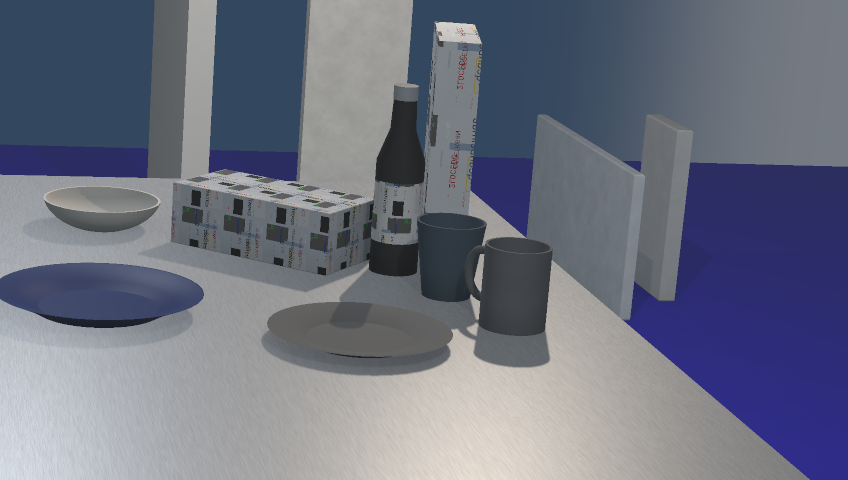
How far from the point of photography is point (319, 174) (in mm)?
5430

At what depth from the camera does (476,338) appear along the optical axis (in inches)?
80.23

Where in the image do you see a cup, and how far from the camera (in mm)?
(447, 253), 2150 mm

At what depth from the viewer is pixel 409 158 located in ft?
7.338

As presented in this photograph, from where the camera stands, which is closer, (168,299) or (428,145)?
(168,299)

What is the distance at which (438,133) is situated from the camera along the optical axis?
2378 mm

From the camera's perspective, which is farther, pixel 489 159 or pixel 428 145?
pixel 489 159

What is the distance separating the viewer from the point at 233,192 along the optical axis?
7.536 ft

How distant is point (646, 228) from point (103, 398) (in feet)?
12.094

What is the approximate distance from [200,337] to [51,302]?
0.617 feet

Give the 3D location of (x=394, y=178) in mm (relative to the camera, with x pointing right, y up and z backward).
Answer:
(-36, 74, -2238)

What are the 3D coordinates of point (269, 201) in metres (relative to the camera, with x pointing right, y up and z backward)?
(-0.188, 0.047, -2.264)

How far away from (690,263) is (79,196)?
11.413ft

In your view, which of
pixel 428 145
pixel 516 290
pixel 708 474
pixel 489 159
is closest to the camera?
pixel 708 474

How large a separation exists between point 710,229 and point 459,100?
3.897 meters

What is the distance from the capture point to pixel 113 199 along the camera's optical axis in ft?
8.055

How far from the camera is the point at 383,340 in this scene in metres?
1.990

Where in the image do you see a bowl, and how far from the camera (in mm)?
(101,200), 2453 mm

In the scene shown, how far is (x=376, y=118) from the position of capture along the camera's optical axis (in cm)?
542.9
